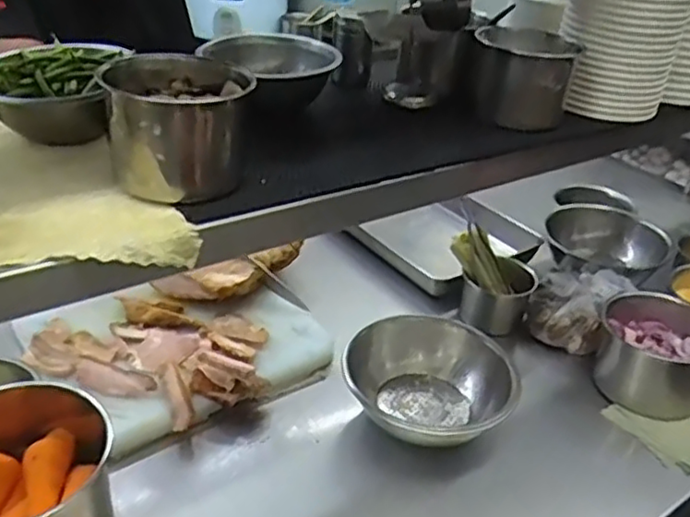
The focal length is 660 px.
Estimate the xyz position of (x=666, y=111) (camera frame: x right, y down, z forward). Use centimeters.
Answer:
(43.9, -20.1, 90.7)

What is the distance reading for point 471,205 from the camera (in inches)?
54.11

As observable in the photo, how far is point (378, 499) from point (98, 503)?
0.336m

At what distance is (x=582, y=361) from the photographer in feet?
3.500

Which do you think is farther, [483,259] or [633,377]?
[483,259]

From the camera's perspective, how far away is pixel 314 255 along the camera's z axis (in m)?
1.207

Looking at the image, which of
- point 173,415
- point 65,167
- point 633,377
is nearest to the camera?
point 65,167

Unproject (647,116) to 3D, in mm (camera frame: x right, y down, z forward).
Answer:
(375, -176, 825)

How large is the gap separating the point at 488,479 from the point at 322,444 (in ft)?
0.739

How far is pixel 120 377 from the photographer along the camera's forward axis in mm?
883

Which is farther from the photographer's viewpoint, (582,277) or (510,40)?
(582,277)

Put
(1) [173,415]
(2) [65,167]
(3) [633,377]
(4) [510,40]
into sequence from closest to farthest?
(2) [65,167]
(4) [510,40]
(1) [173,415]
(3) [633,377]

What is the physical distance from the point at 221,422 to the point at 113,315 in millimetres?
268

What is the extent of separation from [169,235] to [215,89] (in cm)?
15.2

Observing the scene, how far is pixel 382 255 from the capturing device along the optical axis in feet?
4.040

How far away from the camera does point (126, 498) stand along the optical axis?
782 mm

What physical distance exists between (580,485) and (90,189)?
72.1 cm

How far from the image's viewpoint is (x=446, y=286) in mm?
1137

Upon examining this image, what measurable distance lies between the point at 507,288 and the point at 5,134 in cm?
77.4

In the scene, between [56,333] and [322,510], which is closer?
[322,510]

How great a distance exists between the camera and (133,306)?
3.297 feet

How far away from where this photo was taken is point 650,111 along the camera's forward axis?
81.7cm

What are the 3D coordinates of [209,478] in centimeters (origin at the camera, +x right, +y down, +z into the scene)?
(-16.9, 27.5, 83.1)
